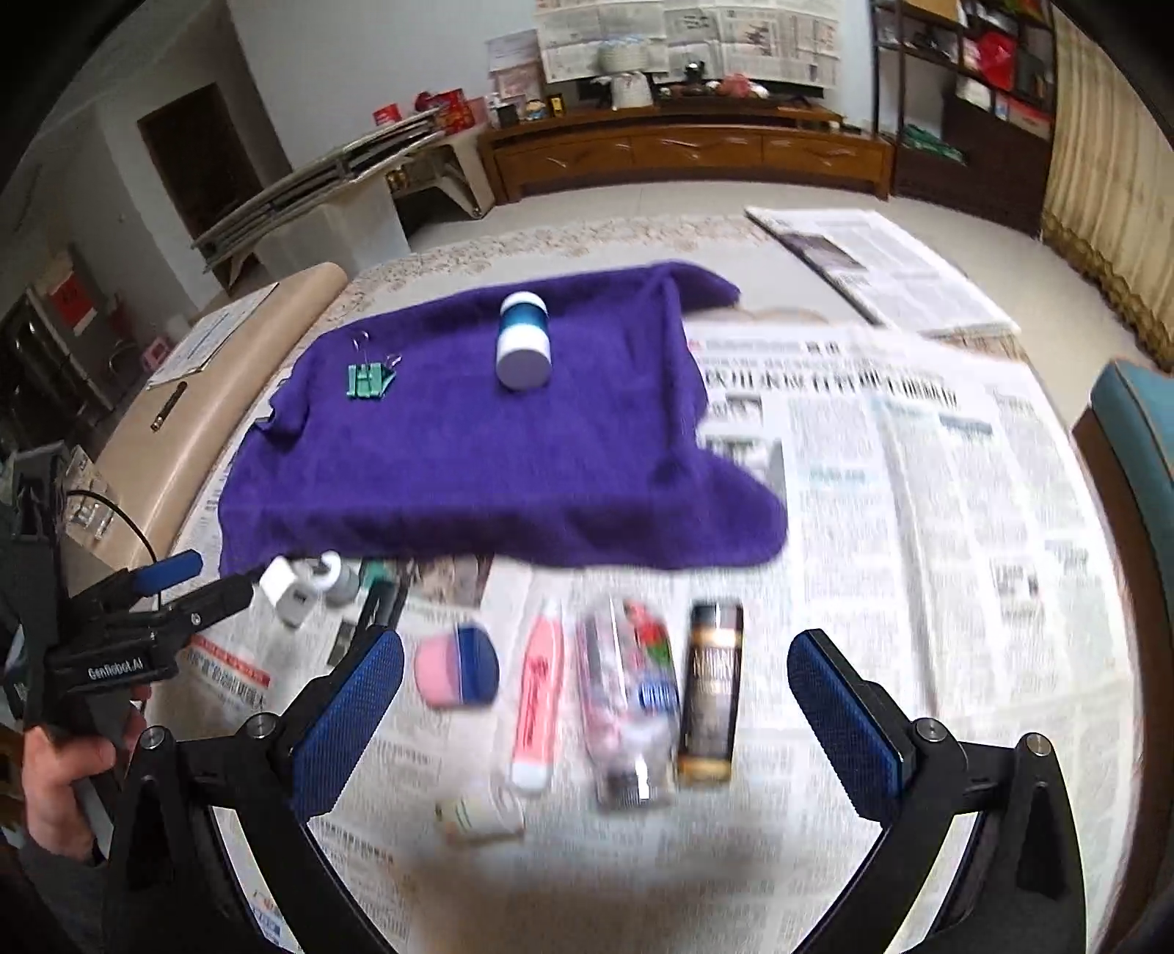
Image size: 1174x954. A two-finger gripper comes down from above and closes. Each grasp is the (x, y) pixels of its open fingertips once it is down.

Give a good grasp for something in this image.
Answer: [[409, 671], [519, 667]]

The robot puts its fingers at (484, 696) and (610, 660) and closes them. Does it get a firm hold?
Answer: No

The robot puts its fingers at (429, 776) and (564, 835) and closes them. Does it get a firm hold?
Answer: Yes

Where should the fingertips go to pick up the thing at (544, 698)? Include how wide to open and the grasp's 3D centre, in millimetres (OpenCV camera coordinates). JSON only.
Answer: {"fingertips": [[443, 837], [589, 727]], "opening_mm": 86, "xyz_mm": [-34, 119, 159]}

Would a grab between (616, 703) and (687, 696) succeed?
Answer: No

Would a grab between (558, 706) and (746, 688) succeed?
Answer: Yes

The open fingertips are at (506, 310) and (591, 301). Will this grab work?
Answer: No

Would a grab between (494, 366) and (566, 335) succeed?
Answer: Yes

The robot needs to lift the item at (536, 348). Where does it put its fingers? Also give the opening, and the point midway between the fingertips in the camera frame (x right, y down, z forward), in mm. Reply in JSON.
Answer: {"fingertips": [[493, 356], [566, 339]], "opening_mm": 55, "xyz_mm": [-47, -110, 308]}

